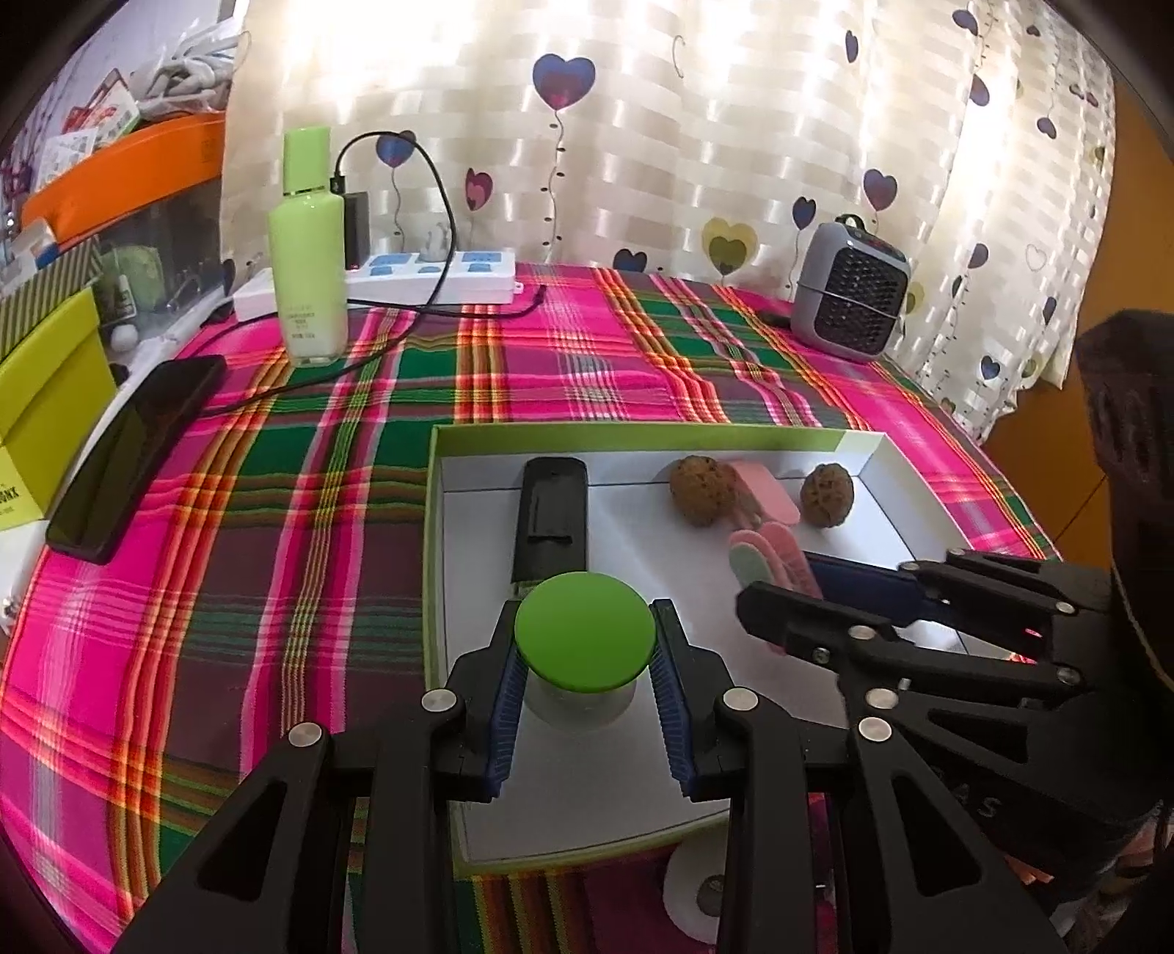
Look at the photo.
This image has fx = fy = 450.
Question: Between the grey heater at column 853, row 279 and the green-lidded jar at column 585, row 630, which one is actually smaller?
Answer: green-lidded jar

Question: Would a person carrying the green-lidded jar at column 585, row 630 over to the grey heater at column 853, row 279 have to move it toward the right or the left side of the photo?
Answer: right

Question: Answer right or left: where is the green bottle at column 307, row 253 relative to the grey heater at column 853, row 279 in the photo?
Answer: left

Question: Thinking about the grey heater at column 853, row 279, would the green-lidded jar at column 585, row 630 need to go farther away from the camera or closer to the camera to end up in the same spot?
Answer: farther

Question: Using the green bottle at column 307, row 253 as the baseline, is the green-lidded jar at column 585, row 630 farther from the camera or closer to it?
Answer: closer

